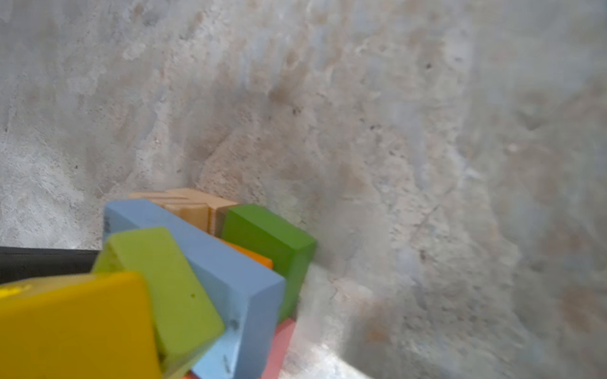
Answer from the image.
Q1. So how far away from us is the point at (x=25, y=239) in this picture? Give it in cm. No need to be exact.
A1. Around 24 cm.

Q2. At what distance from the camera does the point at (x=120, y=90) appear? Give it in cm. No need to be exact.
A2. Around 16 cm.

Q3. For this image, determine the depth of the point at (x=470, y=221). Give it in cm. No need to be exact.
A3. Around 9 cm.

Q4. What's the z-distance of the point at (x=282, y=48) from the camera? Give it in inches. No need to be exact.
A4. Around 4 in.

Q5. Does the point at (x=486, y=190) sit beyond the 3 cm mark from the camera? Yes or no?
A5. Yes.

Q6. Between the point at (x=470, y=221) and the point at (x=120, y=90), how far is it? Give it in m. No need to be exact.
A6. Around 0.17 m.

